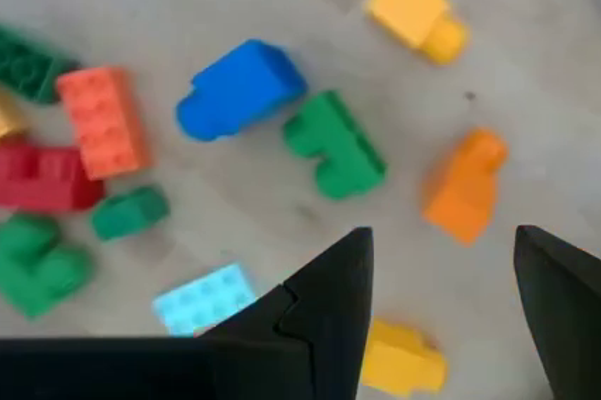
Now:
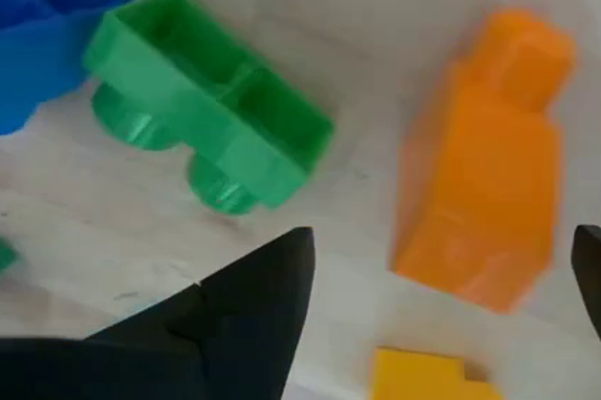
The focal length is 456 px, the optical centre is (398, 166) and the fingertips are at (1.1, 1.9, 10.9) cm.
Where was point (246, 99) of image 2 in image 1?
[356, 141]
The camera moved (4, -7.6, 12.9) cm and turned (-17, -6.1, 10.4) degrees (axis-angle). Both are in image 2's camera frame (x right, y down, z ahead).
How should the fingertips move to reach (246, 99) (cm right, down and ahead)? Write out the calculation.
Match in image 1: (356, 141)
Lens distortion: small
Without the rotation = (356, 141) rotated by (17, 6.1, -10.4) degrees = (387, 4)
Disparity in x = 387 - 246 = 141 px
Pixels from centre = 387 - 398 = -11 px
Depth = (focal length * move right - pixels from centre * move ahead) / disparity = (456 * 4 - (-11) * 12.9) / 141 = (1824 - (-141.9)) / 141 = 1965.9 / 141 = 13.9 cm
Right of the camera = (x - centre x) * depth / focal length = (246 - 398) * 13.9 / 456 = -4.6 cm
Down from the camera = (y - centre y) * depth / focal length = (99 - 166) * 13.9 / 456 = -2.0 cm
Offset = (right, down, depth) - fingertips = (-4.6, -2.0, 13.9) - (1.1, 1.9, 10.9) = (-5.7, -3.9, 3.0) cm
Would closing now pinch that exact spot? no
